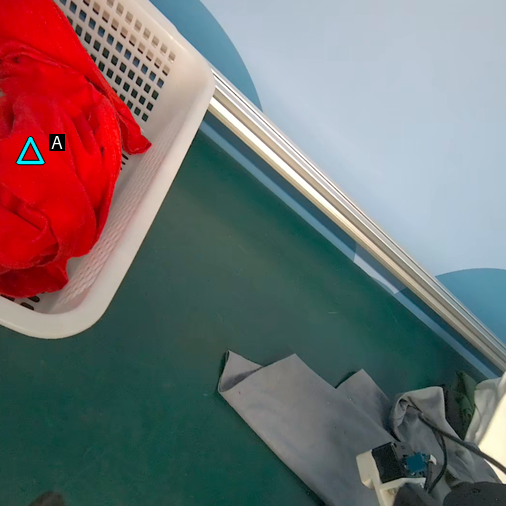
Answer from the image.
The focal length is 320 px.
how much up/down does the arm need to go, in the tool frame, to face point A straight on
Up 7.5 cm.
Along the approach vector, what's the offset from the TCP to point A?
About 17.4 cm.
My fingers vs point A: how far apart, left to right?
Left 12.9 cm.
